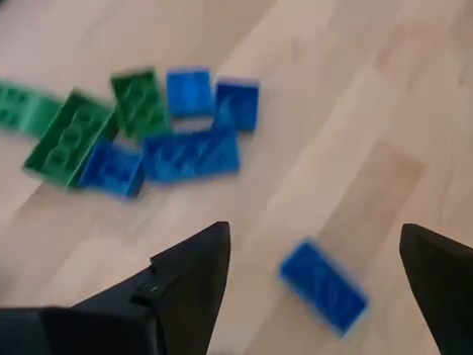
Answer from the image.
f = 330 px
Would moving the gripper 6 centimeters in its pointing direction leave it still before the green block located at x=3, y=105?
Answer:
Yes.
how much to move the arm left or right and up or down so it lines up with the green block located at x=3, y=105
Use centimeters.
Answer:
19.9 to the left / 3.1 up
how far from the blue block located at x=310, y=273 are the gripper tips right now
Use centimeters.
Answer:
13.1
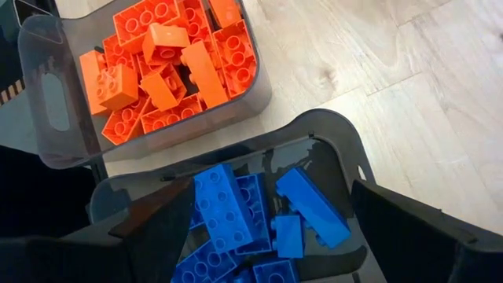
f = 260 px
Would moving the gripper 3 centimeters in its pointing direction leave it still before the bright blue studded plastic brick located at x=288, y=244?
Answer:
Yes.
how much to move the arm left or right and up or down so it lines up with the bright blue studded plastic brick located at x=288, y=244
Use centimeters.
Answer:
1.7 to the right / 8.8 down
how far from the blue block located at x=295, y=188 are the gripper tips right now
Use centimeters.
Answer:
9.3
